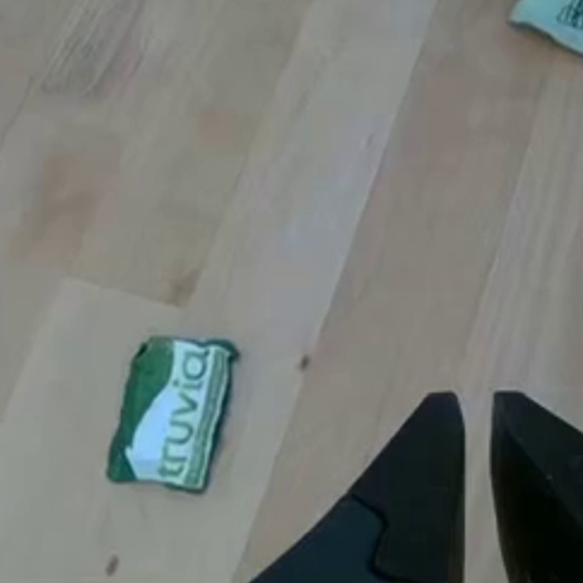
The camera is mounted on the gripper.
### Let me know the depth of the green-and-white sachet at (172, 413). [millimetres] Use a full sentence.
From the viewpoint of this photo, the green-and-white sachet at (172, 413) is 238 millimetres away.

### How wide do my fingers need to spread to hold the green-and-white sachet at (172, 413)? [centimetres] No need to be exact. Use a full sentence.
Measured across, the green-and-white sachet at (172, 413) comes to 3 centimetres.

